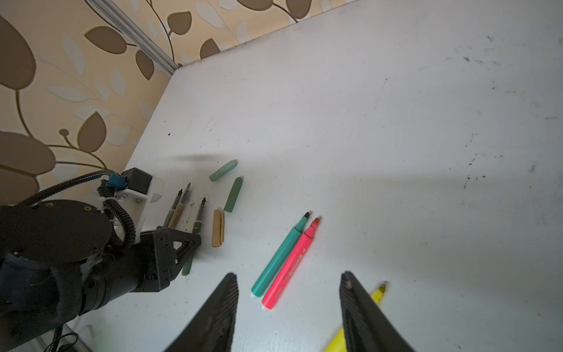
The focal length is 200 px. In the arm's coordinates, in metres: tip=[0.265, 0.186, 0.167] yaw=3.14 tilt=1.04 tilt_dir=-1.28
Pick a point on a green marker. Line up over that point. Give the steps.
Green marker: at (276, 262)
Where the gripper would land: (349, 288)
Offset right in the image ≈ -0.088 m
Offset up in the image ≈ 0.028 m
Image right, in the arm's axes = (cos(yaw), sin(yaw)) = (cos(3.14), sin(3.14)) = (-1.000, 0.002)
Image up, in the arm's axes = (-sin(yaw), cos(yaw)) = (-0.002, -1.000)
Move = offset right × image right + offset up × image up = -0.088 × (-1.000, 0.002) + 0.028 × (-0.002, -1.000) = (0.088, -0.028) m
Goal = tip + move = (0.265, 0.186) + (0.088, -0.028) = (0.353, 0.158) m
Length of the move = √(0.088² + (-0.028)²) = 0.092 m
Lined up already (within 0.02 m)? 0.092 ≥ 0.02, so no
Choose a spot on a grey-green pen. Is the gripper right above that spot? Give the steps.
Grey-green pen: at (176, 201)
Where the gripper would land: (349, 288)
Offset right in the image ≈ -0.329 m
Offset up in the image ≈ 0.147 m
Image right, in the arm's axes = (cos(yaw), sin(yaw)) = (cos(3.14), sin(3.14)) = (-1.000, 0.002)
Image up, in the arm's axes = (-sin(yaw), cos(yaw)) = (-0.002, -1.000)
Move = offset right × image right + offset up × image up = -0.329 × (-1.000, 0.002) + 0.147 × (-0.002, -1.000) = (0.329, -0.148) m
Goal = tip + move = (0.265, 0.186) + (0.329, -0.148) = (0.594, 0.038) m
Length of the move = √(0.329² + (-0.148)²) = 0.361 m
Lined up (within 0.02 m)? 0.361 ≥ 0.02, so no
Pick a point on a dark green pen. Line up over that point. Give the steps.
Dark green pen: at (196, 229)
Where the gripper would land: (349, 288)
Offset right in the image ≈ -0.251 m
Offset up in the image ≈ 0.085 m
Image right, in the arm's axes = (cos(yaw), sin(yaw)) = (cos(3.14), sin(3.14)) = (-1.000, 0.002)
Image up, in the arm's axes = (-sin(yaw), cos(yaw)) = (-0.002, -1.000)
Move = offset right × image right + offset up × image up = -0.251 × (-1.000, 0.002) + 0.085 × (-0.002, -1.000) = (0.251, -0.086) m
Goal = tip + move = (0.265, 0.186) + (0.251, -0.086) = (0.516, 0.100) m
Length of the move = √(0.251² + (-0.086)²) = 0.265 m
Lined up already (within 0.02 m)? 0.265 ≥ 0.02, so no
